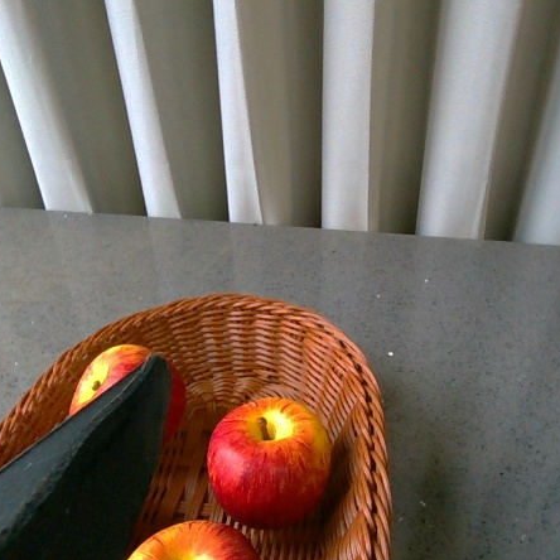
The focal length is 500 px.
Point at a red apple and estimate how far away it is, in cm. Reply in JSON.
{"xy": [269, 453], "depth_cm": 27.5}
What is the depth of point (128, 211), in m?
0.76
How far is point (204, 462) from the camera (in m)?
0.35
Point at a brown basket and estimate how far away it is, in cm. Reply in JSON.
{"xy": [239, 348], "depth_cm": 43.0}
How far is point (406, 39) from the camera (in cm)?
57.2
